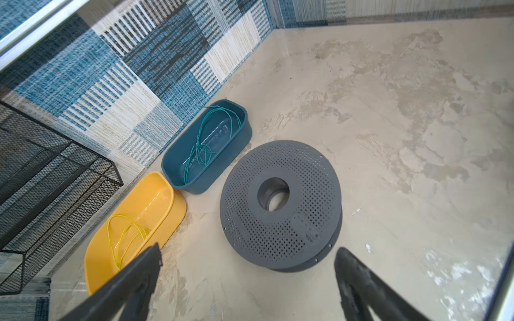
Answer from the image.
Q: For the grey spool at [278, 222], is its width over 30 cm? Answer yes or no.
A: no
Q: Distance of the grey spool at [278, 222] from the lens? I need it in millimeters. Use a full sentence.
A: In camera coordinates, the grey spool at [278, 222] has a depth of 268 mm.
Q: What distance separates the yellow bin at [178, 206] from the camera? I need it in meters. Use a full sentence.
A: The distance between the lens and the yellow bin at [178, 206] is 0.409 m.
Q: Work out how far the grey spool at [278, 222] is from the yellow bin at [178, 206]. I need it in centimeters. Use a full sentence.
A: The direct distance between the grey spool at [278, 222] and the yellow bin at [178, 206] works out to 24.6 cm.
